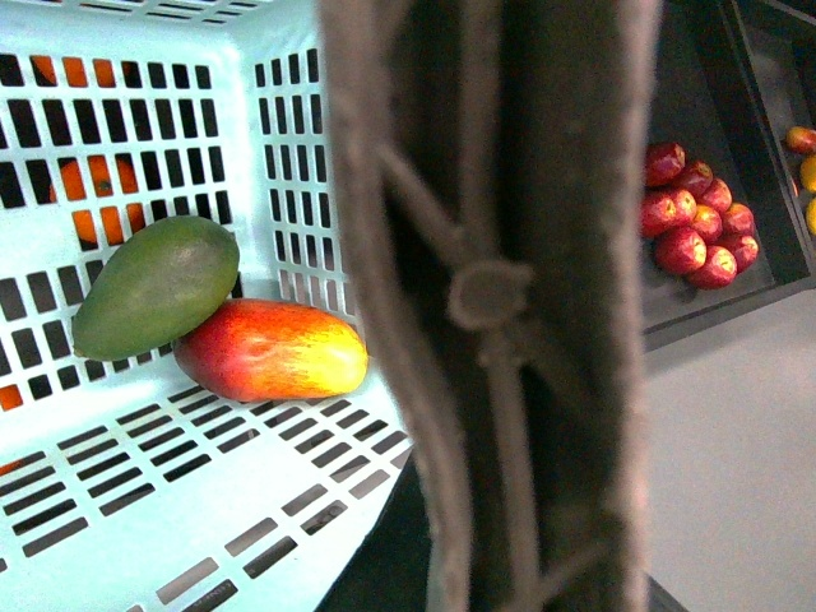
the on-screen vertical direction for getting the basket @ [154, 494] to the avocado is up
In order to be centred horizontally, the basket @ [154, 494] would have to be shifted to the right.
